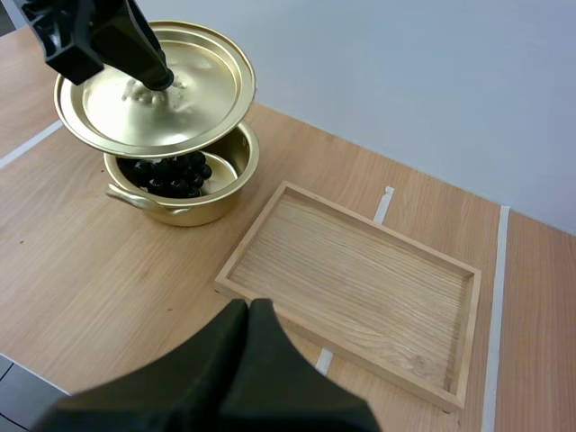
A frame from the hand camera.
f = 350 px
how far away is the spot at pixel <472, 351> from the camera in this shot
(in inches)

14.4 inches or so.

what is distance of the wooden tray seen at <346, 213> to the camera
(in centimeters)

Roughly 42.2 centimeters.

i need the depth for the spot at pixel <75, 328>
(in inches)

Its depth is about 12.8 inches.

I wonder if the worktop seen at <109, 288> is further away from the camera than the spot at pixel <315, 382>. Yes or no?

yes

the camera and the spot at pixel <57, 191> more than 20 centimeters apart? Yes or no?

yes

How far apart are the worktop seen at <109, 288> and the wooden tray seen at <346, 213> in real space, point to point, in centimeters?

27.2 centimeters

